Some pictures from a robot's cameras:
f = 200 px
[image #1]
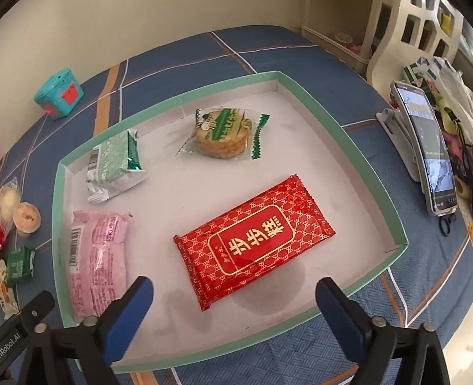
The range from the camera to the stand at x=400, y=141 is 19.4 cm.
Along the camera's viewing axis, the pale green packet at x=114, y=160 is 16.4 cm out.
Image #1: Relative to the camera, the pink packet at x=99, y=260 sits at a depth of 11.7 cm.
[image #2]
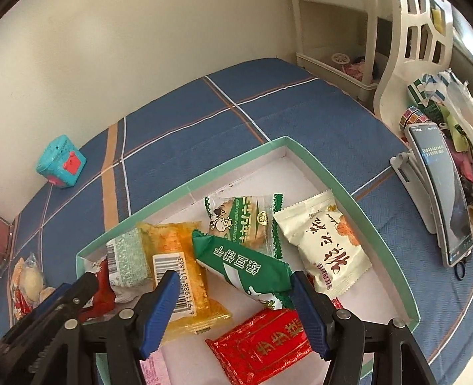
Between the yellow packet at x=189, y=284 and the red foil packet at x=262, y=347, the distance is 7.7 cm.
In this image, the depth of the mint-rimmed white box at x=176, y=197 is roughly 20.5 cm.
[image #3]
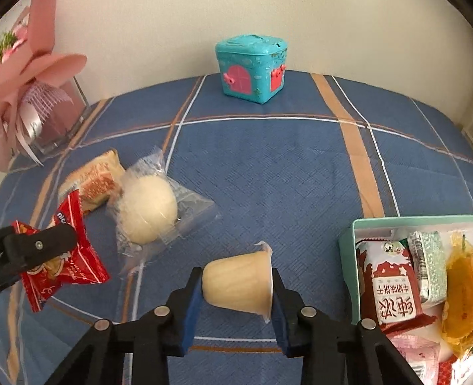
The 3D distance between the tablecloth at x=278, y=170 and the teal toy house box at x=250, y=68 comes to 13.6 cm.
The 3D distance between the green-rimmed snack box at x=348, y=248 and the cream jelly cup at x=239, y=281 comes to 8.2 cm.
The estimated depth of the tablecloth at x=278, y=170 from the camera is 18.4 cm.
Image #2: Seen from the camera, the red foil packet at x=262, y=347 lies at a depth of 12.2 cm.
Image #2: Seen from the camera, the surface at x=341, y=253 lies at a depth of 14.2 cm.
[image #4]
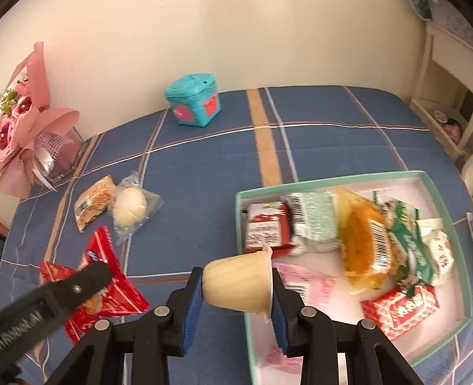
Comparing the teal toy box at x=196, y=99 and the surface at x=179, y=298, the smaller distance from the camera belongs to the surface at x=179, y=298.
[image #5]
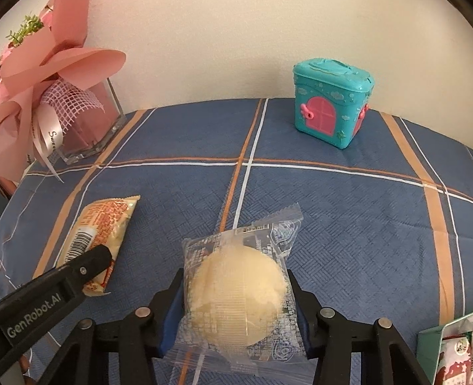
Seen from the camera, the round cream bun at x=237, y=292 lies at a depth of 8.3 cm.
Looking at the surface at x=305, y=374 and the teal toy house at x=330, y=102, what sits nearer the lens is the surface at x=305, y=374.
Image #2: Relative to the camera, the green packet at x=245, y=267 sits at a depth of 11.8 cm.
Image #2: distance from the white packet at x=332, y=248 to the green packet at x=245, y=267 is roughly 7.7 cm
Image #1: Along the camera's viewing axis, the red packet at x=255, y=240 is 13.9 cm out.
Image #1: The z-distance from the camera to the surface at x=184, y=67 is 27.8 cm.
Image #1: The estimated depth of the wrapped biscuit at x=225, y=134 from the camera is 17.2 cm.
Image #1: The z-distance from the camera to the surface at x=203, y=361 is 11.1 cm.
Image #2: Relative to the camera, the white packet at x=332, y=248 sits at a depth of 14.6 cm.
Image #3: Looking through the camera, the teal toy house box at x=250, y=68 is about 21.4 cm away.
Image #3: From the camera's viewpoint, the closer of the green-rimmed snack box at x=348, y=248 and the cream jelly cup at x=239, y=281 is the cream jelly cup.
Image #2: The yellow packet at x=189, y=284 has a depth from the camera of 12.8 cm.
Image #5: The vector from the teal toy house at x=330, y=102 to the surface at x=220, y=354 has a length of 21.7 cm.
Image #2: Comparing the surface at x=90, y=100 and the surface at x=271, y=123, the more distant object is the surface at x=90, y=100.
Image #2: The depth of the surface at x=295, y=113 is 27.8 cm.
